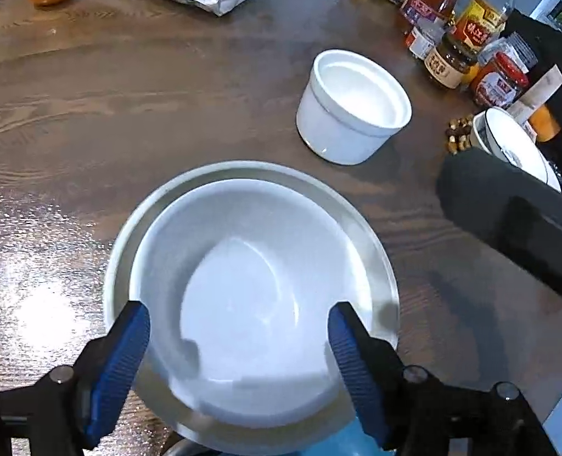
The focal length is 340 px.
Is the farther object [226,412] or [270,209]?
[270,209]

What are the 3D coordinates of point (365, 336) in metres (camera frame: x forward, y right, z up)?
(0.099, 0.027, -0.034)

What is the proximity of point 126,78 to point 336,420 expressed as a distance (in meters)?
0.280

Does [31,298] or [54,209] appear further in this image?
[54,209]

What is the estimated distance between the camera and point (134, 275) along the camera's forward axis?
0.426 ft

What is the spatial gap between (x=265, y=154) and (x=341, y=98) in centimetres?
9.1

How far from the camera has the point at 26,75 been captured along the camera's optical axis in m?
0.207

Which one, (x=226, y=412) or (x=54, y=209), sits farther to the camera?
(x=54, y=209)

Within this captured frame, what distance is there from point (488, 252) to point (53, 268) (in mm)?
364

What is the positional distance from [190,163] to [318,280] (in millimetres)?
118

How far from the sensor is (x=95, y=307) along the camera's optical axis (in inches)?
6.43

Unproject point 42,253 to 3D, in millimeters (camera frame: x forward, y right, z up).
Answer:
(163, -141, -16)

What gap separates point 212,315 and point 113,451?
0.318 ft

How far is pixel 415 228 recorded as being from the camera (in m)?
0.267

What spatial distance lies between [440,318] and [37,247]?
11.35 inches

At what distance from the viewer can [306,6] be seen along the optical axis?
1.265 ft

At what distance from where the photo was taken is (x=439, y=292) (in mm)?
248

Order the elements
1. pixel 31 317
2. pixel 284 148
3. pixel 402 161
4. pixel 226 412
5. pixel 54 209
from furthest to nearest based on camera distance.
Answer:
pixel 402 161 → pixel 284 148 → pixel 54 209 → pixel 31 317 → pixel 226 412

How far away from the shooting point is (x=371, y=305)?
160 mm

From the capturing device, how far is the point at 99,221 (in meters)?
0.184

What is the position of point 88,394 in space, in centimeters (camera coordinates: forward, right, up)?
(6.7, -4.7, -4.3)

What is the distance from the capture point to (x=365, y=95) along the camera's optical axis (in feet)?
0.869

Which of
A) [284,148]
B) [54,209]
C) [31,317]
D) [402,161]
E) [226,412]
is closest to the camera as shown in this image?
[226,412]
